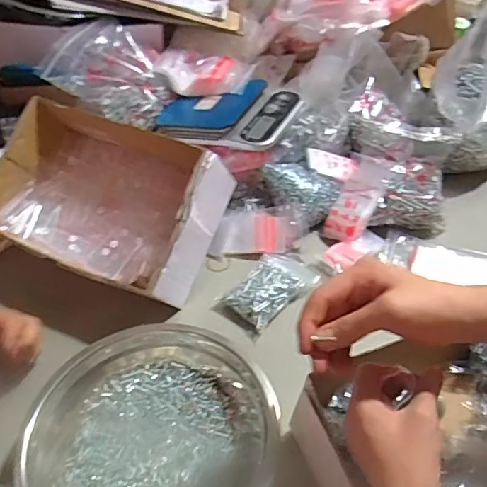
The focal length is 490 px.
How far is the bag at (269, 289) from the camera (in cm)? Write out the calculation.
Opposite edges: (236, 322), (301, 260)
True size ~ 12.3 cm
Size in the image = sqrt((301 - 236)**2 + (322 - 260)**2) = 90 px
Depth = focal length * true size / size in the image = 490 * 12.3 / 90 = 67.0 cm
